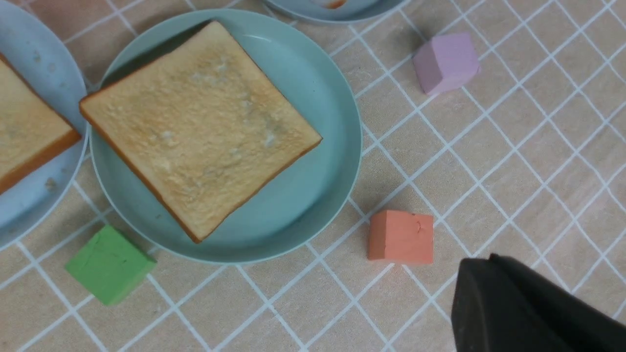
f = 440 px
- Nearer to camera: pixel x=189, y=41, or pixel x=479, y=79?
- pixel x=189, y=41
- Pixel x=29, y=237 to pixel x=479, y=79, how far? Answer in m.
- 0.366 meters
- Can you tell how far pixel x=29, y=237 is from the camera? Answer in m.
- 0.286 meters
- camera to pixel x=433, y=76 distance pls
Answer in m.
- 0.354 meters
- Please estimate how far pixel x=433, y=76 lies from pixel x=453, y=19. Answer in m.
- 0.081 meters
- What distance separates pixel x=248, y=85 from the camera? Answer in m.
- 0.319 meters
- What's the z-distance of pixel x=396, y=14 from the camera? Answer in m.
- 0.386 meters
- Compute the depth of pixel x=453, y=19 in camera coordinates. Answer in m.
- 0.398 meters
